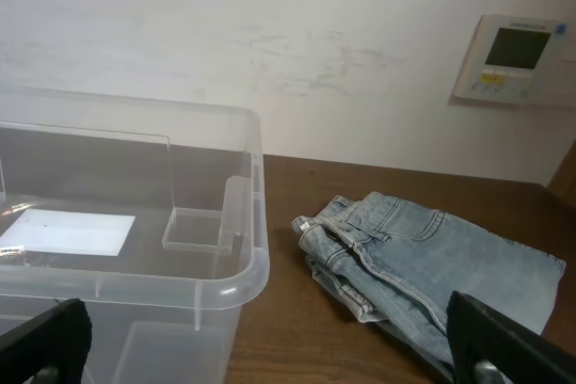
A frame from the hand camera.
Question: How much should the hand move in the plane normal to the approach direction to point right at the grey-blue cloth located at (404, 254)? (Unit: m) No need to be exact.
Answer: 0.15 m to the right, 0.14 m down

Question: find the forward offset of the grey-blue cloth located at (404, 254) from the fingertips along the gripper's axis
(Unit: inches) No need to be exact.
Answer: 9 in

